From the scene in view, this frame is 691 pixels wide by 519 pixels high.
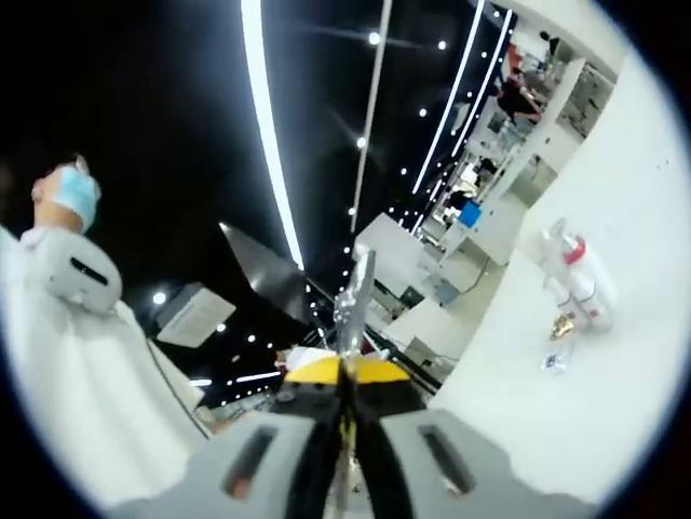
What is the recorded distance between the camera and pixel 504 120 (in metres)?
3.43

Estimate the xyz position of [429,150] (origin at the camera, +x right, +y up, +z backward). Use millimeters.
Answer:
(1953, 2533, -4744)

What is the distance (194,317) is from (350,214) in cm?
323.7

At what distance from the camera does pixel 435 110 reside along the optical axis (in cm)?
379.8

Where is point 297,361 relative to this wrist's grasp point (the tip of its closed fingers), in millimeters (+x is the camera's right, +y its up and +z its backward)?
(-70, -67, -112)

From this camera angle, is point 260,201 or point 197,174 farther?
point 260,201

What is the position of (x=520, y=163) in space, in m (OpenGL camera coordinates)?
(1.891, 1.013, -1.768)

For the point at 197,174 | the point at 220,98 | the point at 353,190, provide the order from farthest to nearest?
the point at 353,190 → the point at 197,174 → the point at 220,98

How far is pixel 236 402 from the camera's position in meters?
4.59

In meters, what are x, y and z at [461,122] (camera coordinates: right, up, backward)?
(3.041, 3.573, -4.695)

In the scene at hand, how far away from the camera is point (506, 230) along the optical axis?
2.22 m

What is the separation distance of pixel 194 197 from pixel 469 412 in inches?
98.60

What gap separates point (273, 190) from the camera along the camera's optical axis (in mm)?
2155

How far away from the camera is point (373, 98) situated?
2.37 m

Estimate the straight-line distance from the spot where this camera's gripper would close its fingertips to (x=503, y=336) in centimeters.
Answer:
50.0

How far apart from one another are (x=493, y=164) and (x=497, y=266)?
309.0cm

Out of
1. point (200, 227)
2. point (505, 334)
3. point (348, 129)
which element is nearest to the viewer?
point (505, 334)

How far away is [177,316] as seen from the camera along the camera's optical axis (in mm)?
2048

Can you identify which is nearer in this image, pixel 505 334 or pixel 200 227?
pixel 505 334

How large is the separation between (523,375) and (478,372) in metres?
0.17

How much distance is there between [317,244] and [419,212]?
2.75 meters

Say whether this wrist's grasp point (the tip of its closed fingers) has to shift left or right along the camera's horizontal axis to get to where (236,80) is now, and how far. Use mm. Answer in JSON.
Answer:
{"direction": "left", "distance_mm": 958}

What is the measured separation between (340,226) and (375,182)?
110.5 cm

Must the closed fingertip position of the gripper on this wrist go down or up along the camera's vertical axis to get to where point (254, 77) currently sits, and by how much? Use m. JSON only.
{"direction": "up", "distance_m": 1.312}

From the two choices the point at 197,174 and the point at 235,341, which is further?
the point at 235,341

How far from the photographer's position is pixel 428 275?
4206mm

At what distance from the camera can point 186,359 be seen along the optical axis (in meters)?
3.05
